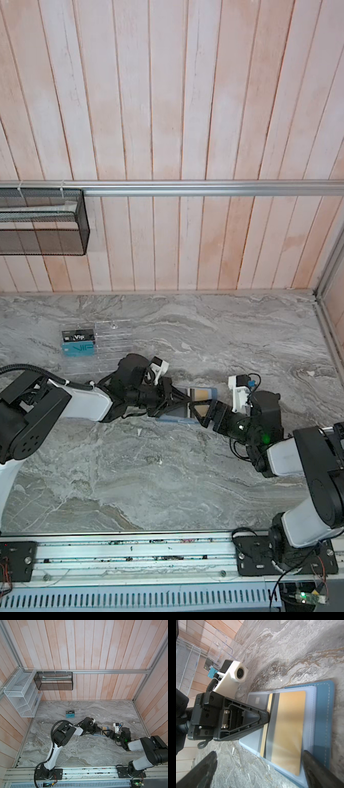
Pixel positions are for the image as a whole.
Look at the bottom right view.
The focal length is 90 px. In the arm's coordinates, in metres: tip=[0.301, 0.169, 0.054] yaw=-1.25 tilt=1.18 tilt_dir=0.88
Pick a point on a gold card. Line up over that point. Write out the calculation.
Gold card: pixel (288, 729)
Going straight down, the gripper lands at: (279, 754)
Gap right in the picture ≈ 0.017 m
Gap up in the picture ≈ 0.025 m
Picture right, in the arm's axes = (cos(yaw), sin(yaw)) = (cos(-1.25), sin(-1.25)) = (0.315, -0.949)
Picture up, in the arm's axes = (-sin(yaw), cos(yaw)) = (0.949, 0.315)
Move = gap right * picture right + gap up * picture up = 0.017 * (0.315, -0.949) + 0.025 * (0.949, 0.315) = (0.029, -0.008) m
Target = tip + move = (0.301, 0.169) + (0.029, -0.008) = (0.330, 0.161) m
Length of the move = sqrt(0.029^2 + (-0.008)^2) = 0.030 m
Already lined up (within 0.02 m)? 0.030 >= 0.02, so no
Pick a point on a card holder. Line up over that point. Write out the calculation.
Card holder: pixel (324, 722)
Going straight down, the gripper lands at: (279, 754)
Gap right in the picture ≈ 0.054 m
Gap up in the picture ≈ 0.026 m
Picture right, in the arm's axes = (cos(yaw), sin(yaw)) = (cos(-1.25), sin(-1.25)) = (0.315, -0.949)
Picture up, in the arm's axes = (-sin(yaw), cos(yaw)) = (0.949, 0.315)
Move = gap right * picture right + gap up * picture up = 0.054 * (0.315, -0.949) + 0.026 * (0.949, 0.315) = (0.042, -0.043) m
Target = tip + move = (0.301, 0.169) + (0.042, -0.043) = (0.343, 0.126) m
Length of the move = sqrt(0.042^2 + (-0.043)^2) = 0.060 m
Already lined up (within 0.02 m)? 0.060 >= 0.02, so no
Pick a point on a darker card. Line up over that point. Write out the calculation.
Darker card: pixel (256, 701)
Going straight down, the gripper lands at: (279, 754)
Gap right in the picture ≈ -0.040 m
Gap up in the picture ≈ 0.079 m
Picture right, in the arm's axes = (cos(yaw), sin(yaw)) = (cos(-1.25), sin(-1.25)) = (0.315, -0.949)
Picture up, in the arm's axes = (-sin(yaw), cos(yaw)) = (0.949, 0.315)
Move = gap right * picture right + gap up * picture up = -0.040 * (0.315, -0.949) + 0.079 * (0.949, 0.315) = (0.062, 0.063) m
Target = tip + move = (0.301, 0.169) + (0.062, 0.063) = (0.363, 0.232) m
Length of the move = sqrt(0.062^2 + 0.063^2) = 0.088 m
Already lined up (within 0.02 m)? 0.088 >= 0.02, so no
